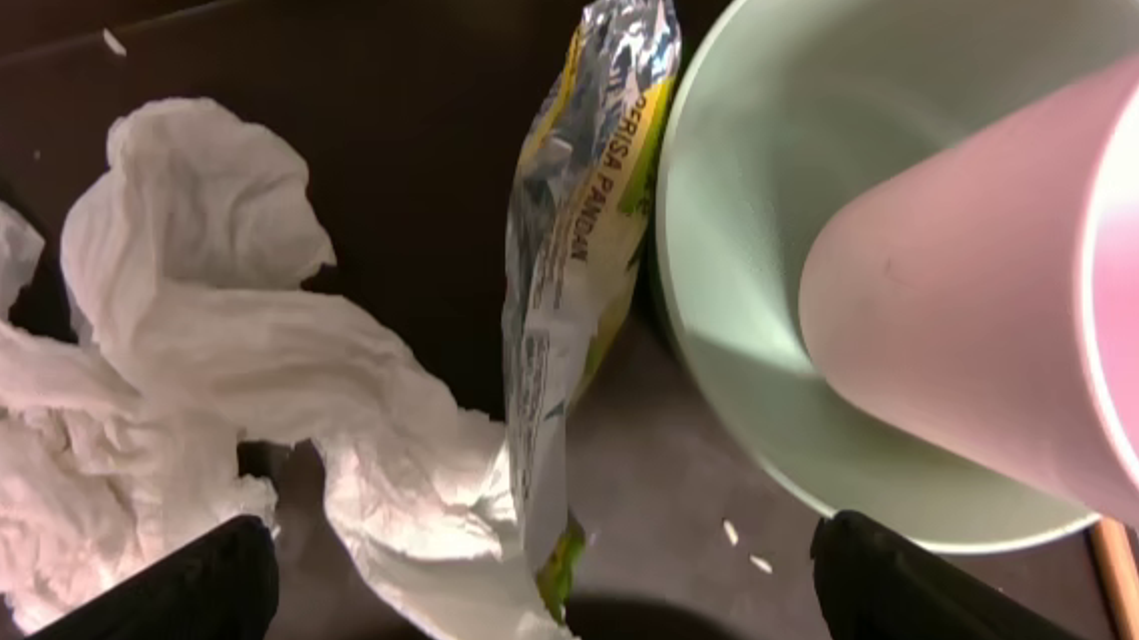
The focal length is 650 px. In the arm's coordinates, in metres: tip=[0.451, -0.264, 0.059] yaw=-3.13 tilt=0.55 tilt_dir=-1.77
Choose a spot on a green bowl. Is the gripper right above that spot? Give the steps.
Green bowl: at (873, 53)
Spot straight below the gripper: (530, 535)
Gap right in the picture ≈ 0.082 m
Gap up in the picture ≈ 0.101 m
Picture right, in the arm's axes = (cos(yaw), sin(yaw)) = (cos(-3.13), sin(-3.13)) = (-1.000, -0.012)
Picture up, in the arm's axes = (-sin(yaw), cos(yaw)) = (0.012, -1.000)
Move = gap right × picture right + gap up × picture up = 0.082 × (-1.000, -0.012) + 0.101 × (0.012, -1.000) = (-0.081, -0.102) m
Target = tip + move = (0.451, -0.264) + (-0.081, -0.102) = (0.370, -0.366) m
Distance to move = √((-0.081)² + (-0.102)²) = 0.130 m
Lined up (within 0.02 m)? 0.130 ≥ 0.02, so no
